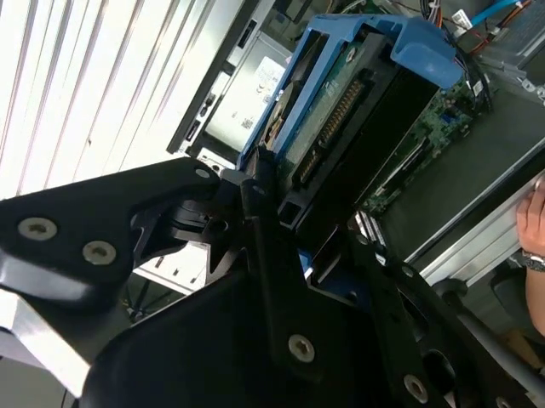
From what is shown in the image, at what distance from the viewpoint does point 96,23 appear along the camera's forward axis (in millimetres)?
458

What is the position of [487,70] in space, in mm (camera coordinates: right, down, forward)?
(269, -164, 415)

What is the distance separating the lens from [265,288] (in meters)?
0.07

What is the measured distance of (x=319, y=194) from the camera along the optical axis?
0.12 metres

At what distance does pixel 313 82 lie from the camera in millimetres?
145

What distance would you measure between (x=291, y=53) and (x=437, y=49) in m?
0.25

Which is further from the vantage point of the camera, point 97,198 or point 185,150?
point 185,150

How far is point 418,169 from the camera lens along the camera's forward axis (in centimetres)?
54.1

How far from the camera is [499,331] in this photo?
198.6 centimetres

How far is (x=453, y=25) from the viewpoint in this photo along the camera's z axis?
0.40 m

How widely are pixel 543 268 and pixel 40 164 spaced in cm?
92.3

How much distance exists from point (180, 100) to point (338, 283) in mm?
284

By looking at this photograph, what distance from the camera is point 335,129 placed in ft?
0.38

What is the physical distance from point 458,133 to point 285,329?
53.5 centimetres

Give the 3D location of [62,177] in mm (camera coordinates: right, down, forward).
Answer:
(-365, -44, 587)

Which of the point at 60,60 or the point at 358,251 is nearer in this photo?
the point at 358,251

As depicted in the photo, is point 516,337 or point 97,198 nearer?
point 97,198

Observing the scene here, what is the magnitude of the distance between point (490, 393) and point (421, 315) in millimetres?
28

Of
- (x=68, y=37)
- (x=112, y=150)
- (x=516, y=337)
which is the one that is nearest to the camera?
(x=68, y=37)

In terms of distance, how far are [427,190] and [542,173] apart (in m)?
0.24

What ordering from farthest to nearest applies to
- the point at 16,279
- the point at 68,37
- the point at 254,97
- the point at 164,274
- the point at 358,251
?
1. the point at 164,274
2. the point at 68,37
3. the point at 254,97
4. the point at 358,251
5. the point at 16,279

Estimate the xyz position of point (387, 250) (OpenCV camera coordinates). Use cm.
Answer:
(17.4, 7.1, 50.2)

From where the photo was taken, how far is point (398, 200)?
0.56m
